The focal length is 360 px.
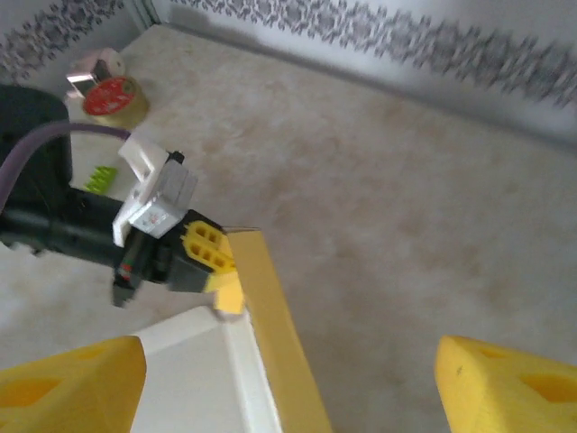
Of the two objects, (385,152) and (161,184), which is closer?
(161,184)

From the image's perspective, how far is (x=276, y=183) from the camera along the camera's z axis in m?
0.474

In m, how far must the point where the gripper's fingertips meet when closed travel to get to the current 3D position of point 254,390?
0.290

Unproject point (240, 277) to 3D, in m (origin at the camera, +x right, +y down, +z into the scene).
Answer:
(-0.035, 0.041, 0.257)

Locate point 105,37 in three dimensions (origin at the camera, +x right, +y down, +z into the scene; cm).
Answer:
(-38.1, -37.9, 72.7)

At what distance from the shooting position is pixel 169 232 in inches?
11.34

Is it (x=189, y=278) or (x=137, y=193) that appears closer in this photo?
(x=137, y=193)

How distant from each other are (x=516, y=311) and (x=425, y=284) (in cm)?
8.7

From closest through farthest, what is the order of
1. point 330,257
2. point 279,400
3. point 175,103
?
point 279,400, point 330,257, point 175,103

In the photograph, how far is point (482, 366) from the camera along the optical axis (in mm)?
73

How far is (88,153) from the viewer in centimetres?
56.9

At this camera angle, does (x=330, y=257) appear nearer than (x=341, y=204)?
Yes

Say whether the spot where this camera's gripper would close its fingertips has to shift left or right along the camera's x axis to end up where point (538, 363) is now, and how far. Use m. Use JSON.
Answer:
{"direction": "right", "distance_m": 0.052}

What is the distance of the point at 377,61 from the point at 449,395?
0.522m

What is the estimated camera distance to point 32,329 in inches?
16.62

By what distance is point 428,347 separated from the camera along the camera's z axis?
0.342m

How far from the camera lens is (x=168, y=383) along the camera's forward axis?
0.365 m

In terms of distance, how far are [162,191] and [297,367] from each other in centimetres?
14.1

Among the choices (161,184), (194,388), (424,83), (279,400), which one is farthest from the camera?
(424,83)

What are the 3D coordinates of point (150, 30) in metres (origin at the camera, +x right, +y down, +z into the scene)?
(-0.290, -0.397, 0.734)

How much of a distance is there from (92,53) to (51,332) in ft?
1.553

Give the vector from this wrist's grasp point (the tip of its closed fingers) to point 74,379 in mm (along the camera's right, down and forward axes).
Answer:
(-42, -5, -25)

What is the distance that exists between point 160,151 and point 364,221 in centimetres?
25.6

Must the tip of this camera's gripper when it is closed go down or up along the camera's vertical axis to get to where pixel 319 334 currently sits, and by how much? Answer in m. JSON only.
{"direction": "down", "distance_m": 0.082}

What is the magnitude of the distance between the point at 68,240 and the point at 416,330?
323 mm

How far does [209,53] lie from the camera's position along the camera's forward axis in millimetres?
653

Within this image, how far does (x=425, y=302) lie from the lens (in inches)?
14.34
